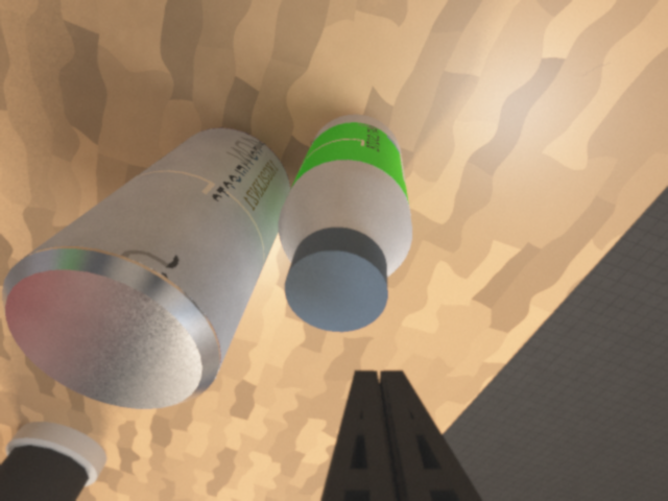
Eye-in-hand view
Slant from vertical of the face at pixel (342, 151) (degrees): 0
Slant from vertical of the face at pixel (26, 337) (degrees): 90
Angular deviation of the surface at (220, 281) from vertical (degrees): 0
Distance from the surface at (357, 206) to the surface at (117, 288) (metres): 0.071
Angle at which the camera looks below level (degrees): 57
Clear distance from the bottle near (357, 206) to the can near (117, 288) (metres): 0.012
